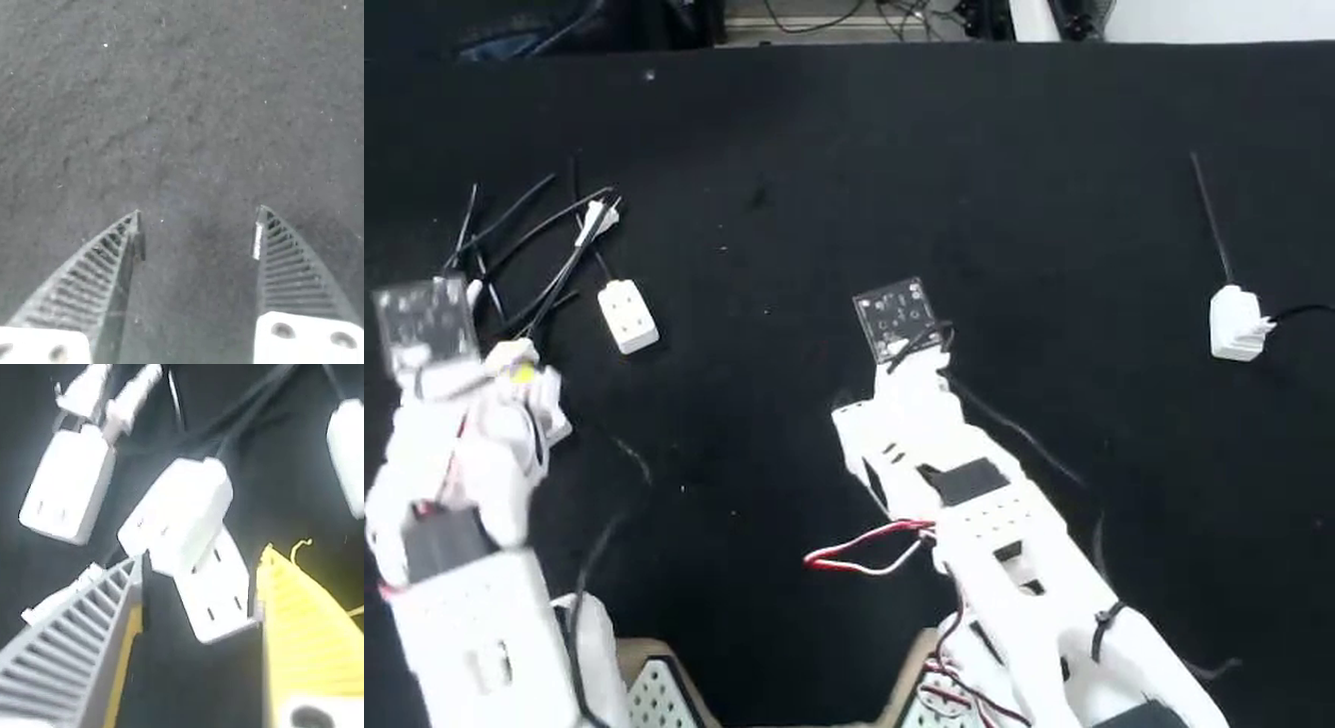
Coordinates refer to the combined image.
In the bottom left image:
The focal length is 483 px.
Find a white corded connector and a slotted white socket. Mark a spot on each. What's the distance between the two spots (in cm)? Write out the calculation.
White corded connector: at (179, 513), depth ≈ 20.1 cm
Slotted white socket: at (218, 591), depth ≈ 20.4 cm
Offset in the image plane ≈ 3.7 cm
Depth offset = 20.4 - 20.1 = 0.3 cm
Total distance = √(offset in the image plane² + depth offset²) = √(3.7² + 0.3²) = 3.7 cm
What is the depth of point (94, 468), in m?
0.234
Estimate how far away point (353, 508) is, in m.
0.228
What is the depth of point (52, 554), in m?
0.240
